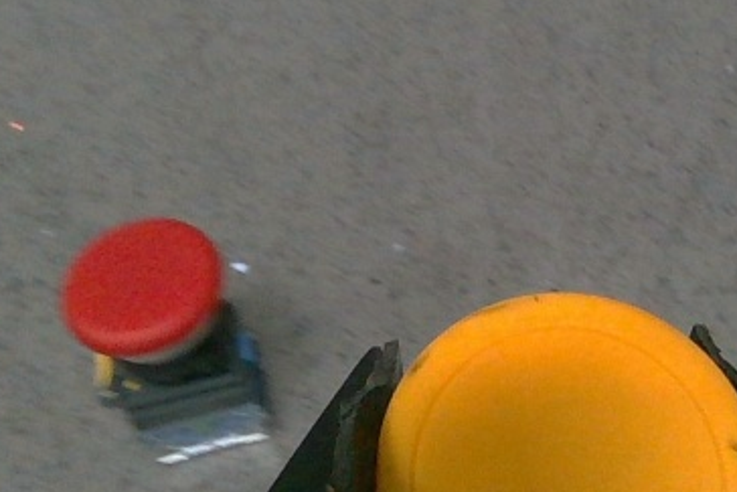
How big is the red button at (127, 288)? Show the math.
Real span ≈ 3.7 cm
Edge pixels: (63, 288), (221, 288)
Span in pixels = 221 - 63 = 158 px
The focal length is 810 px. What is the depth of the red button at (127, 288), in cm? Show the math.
Depth = focal length × real span / span in pixels = 810 × 3.7 / 158 = 19.0 cm
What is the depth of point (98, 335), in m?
0.184
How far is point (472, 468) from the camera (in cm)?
7.4
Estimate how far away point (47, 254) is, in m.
0.287
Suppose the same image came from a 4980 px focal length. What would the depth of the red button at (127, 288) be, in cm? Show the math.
Depth = focal length × real span / span in pixels = 4980 × 3.7 / 158 = 116.6 cm
